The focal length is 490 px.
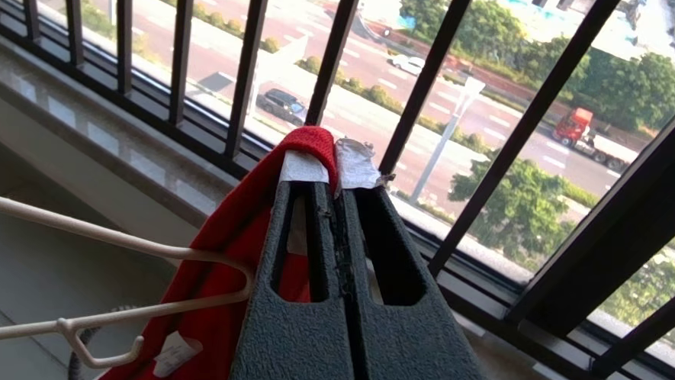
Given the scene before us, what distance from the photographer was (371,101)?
755mm

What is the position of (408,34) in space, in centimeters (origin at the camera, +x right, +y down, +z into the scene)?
(9.2, -21.0, 67.3)

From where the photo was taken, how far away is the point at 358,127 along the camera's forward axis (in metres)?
0.790

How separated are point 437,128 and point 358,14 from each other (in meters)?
0.197

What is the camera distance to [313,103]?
0.783 meters

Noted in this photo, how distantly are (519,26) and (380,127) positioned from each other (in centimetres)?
24.5

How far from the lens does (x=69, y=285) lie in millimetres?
965

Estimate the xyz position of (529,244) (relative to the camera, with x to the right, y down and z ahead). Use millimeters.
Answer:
(277, 79, 764)

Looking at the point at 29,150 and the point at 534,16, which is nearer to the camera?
the point at 534,16

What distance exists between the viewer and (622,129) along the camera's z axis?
2.017 ft

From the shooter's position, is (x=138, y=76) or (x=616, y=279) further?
(x=138, y=76)

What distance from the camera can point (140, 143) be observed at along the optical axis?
0.916m

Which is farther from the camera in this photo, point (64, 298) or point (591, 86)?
point (64, 298)

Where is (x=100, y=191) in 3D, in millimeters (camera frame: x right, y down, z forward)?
(-497, 4, 987)

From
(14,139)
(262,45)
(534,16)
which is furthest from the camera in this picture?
(14,139)

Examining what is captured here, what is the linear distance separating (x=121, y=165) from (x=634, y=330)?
84.5 centimetres

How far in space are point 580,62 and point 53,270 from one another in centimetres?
99.8

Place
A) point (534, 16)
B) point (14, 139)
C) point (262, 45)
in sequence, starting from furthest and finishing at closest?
point (14, 139) > point (262, 45) > point (534, 16)

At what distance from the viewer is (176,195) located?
0.850m

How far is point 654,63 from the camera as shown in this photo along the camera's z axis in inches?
22.03

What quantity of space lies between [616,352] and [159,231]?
30.31 inches

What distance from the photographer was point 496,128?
27.10 inches

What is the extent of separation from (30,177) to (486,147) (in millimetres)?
1015
